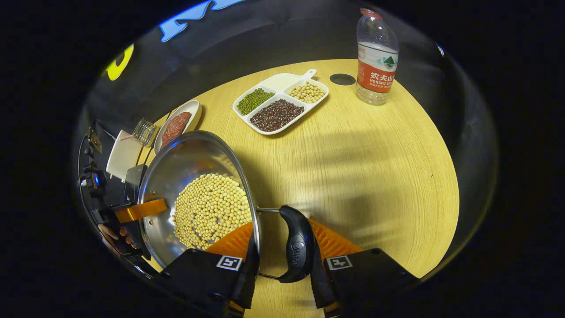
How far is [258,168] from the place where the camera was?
0.20 meters

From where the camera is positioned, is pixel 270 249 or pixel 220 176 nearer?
pixel 270 249

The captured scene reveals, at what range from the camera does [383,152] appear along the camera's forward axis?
6.28 inches

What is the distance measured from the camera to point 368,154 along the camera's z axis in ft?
0.54

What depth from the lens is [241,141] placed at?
237 mm

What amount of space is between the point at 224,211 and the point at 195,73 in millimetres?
505

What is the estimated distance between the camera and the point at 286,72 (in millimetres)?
314

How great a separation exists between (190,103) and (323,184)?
17.99 inches

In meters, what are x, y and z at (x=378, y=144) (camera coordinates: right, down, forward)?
(0.134, -0.029, 0.167)

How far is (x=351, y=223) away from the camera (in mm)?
136

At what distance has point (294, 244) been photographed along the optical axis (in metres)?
0.08

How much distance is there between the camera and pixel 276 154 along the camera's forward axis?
0.20 meters

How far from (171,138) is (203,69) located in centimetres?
28.4

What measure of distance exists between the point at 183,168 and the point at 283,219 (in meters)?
0.19

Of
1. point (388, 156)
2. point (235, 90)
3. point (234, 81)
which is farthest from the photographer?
point (234, 81)

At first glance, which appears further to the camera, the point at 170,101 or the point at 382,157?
the point at 170,101

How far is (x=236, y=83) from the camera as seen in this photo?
0.36 metres

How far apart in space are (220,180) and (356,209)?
0.19m

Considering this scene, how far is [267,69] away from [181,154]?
1.239 ft

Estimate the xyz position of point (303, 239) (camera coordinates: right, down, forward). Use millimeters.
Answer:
(14, 60, 83)

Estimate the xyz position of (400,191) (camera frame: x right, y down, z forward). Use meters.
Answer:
(0.149, 0.041, 0.131)

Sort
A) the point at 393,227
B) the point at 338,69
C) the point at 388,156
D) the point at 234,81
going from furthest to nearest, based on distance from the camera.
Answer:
1. the point at 234,81
2. the point at 338,69
3. the point at 388,156
4. the point at 393,227

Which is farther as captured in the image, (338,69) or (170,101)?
(170,101)
